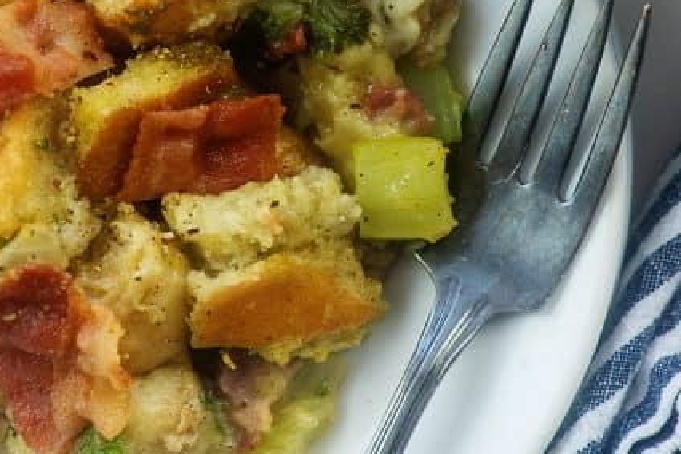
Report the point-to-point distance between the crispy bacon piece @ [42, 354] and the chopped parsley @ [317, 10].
Roughly 3.4 inches.
